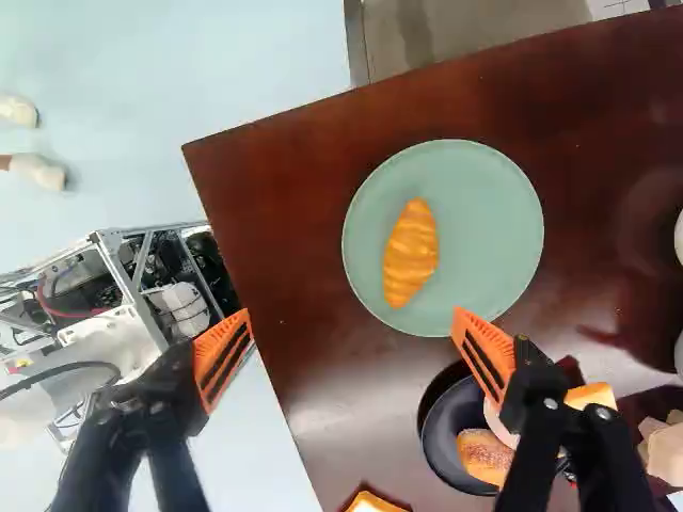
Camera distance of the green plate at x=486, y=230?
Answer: 13.2 in
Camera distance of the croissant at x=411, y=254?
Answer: 12.1 in
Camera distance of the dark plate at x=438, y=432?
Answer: 16.3 in
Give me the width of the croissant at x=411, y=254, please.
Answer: 2.6 in
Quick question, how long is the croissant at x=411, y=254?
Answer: 4.9 in
